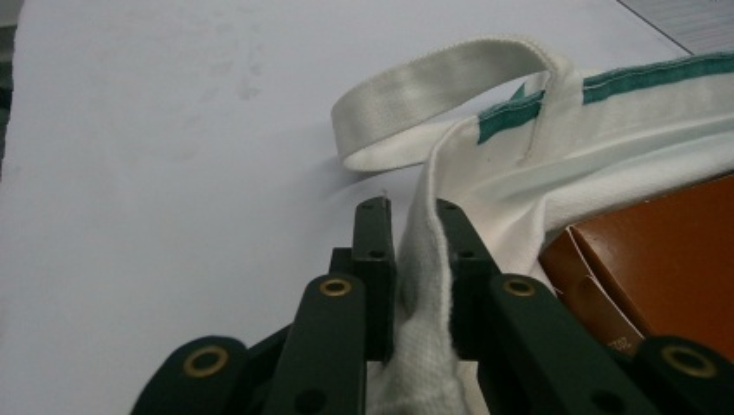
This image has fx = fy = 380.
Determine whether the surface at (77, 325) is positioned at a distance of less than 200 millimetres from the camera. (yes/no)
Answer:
yes
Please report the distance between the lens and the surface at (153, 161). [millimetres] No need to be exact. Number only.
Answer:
186
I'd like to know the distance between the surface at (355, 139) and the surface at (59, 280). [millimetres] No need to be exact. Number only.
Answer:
133
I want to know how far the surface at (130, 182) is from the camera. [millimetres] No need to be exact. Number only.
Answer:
178
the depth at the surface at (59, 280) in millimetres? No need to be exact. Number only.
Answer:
150
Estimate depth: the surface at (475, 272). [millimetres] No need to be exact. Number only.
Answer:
77
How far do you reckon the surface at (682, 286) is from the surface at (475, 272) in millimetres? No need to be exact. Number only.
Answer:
65
